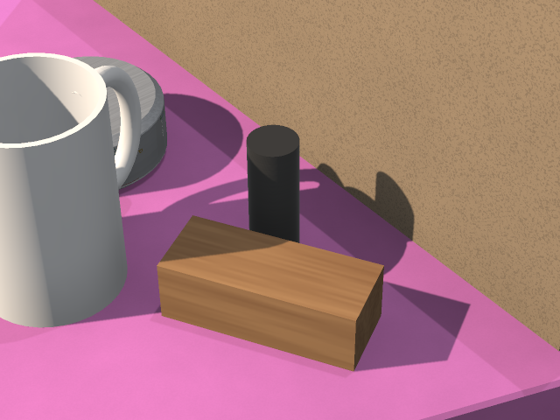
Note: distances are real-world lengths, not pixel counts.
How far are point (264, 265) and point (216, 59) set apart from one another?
18.0 centimetres

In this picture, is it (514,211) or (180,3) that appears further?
(180,3)

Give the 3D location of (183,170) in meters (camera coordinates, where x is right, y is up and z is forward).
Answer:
(-0.051, 0.021, 0.664)

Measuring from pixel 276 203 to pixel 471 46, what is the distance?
4.76 inches

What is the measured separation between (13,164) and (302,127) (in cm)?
18.8

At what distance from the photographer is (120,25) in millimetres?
773

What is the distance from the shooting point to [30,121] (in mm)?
583

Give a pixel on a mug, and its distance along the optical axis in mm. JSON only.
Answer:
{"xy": [62, 187], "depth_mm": 529}

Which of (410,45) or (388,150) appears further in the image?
(388,150)

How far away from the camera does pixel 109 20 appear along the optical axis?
30.64 inches

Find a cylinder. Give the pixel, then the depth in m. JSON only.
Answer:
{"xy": [274, 181], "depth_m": 0.578}

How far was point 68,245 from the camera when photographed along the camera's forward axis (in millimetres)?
549

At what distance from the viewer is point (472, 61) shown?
528 mm

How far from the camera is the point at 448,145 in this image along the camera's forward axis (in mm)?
564

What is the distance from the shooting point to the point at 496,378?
1.804 ft

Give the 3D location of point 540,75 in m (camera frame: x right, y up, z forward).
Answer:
(0.102, 0.053, 0.498)

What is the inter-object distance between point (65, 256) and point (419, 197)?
168 millimetres

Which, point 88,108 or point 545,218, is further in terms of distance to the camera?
point 88,108

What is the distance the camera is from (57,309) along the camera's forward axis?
57.0 centimetres
